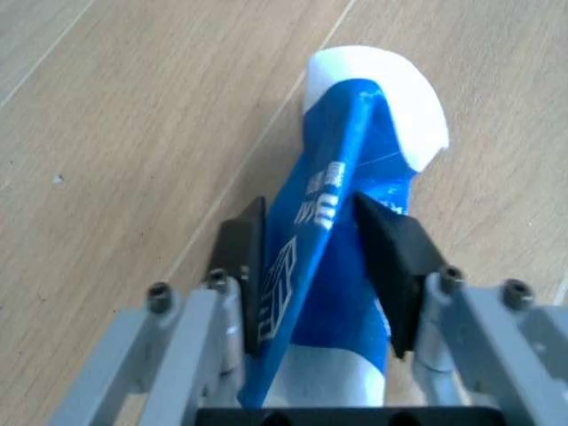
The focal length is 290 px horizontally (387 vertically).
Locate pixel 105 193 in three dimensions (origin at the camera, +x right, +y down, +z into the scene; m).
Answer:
(-0.105, -0.009, 0.169)

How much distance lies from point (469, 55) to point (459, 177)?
2.47 inches

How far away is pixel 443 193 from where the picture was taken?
16.0 cm

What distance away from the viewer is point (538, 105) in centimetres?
16.8

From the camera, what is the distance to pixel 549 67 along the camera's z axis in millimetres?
173

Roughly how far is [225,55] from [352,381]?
0.165 metres

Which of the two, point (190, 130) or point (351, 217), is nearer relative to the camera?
point (351, 217)

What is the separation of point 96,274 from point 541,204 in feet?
0.819

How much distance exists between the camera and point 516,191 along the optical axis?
15.6 cm

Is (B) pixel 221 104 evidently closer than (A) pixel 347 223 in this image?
No

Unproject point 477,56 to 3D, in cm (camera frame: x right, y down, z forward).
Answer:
(12.4, -7.4, 17.5)

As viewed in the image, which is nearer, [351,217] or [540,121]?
[351,217]

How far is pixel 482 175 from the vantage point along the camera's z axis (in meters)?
0.159

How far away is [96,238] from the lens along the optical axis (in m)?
0.164

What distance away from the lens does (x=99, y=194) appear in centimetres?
16.9

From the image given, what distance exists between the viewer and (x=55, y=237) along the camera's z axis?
0.164 metres

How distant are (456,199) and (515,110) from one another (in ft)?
0.192
